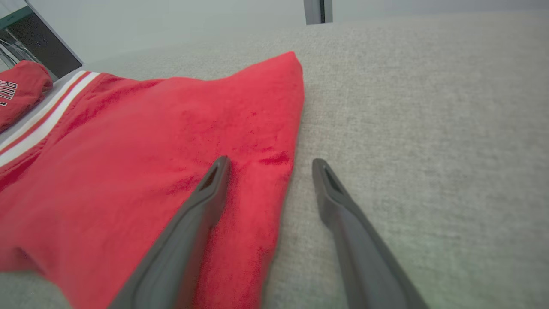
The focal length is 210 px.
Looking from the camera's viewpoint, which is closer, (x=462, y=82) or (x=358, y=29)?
(x=462, y=82)

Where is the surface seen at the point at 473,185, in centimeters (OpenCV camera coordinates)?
(8.8, 1.5, 8.8)

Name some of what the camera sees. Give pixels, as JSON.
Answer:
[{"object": "red cloth", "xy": [129, 163]}]

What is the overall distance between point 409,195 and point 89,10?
3.344 ft

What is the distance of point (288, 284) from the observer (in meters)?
0.082

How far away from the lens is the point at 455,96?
0.122 metres

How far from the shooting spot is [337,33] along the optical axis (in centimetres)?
21.4

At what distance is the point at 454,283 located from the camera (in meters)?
0.070

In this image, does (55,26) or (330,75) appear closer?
(330,75)

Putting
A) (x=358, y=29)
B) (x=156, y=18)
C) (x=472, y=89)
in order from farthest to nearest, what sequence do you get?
(x=156, y=18)
(x=358, y=29)
(x=472, y=89)

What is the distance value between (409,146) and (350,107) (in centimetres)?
4.3

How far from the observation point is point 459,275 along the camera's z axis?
7.1cm

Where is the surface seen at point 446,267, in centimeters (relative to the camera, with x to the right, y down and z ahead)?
(6.4, 4.2, 7.4)

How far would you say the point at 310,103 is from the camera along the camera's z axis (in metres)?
0.147

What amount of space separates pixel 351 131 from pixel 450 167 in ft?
0.163

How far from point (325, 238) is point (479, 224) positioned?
6.1 centimetres

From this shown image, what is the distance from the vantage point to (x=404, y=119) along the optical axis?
11.9 cm

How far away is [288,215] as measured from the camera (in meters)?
0.098
